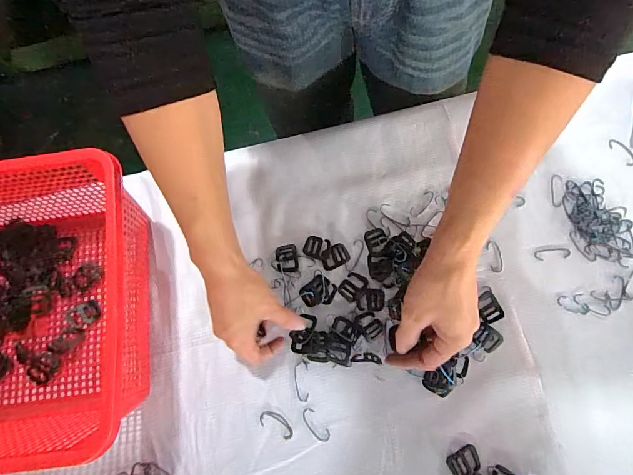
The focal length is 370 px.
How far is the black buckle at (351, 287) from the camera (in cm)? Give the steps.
Endpoints: (362, 275), (343, 298)
Real size ≈ 3.4 cm
Size in the image = √((362 − 343)² + (298 − 275)²) = 30 px
Depth = focal length × real size / size in the image = 370 × 3.4 / 30 = 41.9 cm
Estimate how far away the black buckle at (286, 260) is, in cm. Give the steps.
Endpoints: (287, 244), (287, 272)
Real size ≈ 3.3 cm
Size in the image = 272 − 244 = 28 px
Depth = focal length × real size / size in the image = 370 × 3.3 / 28 = 43.6 cm
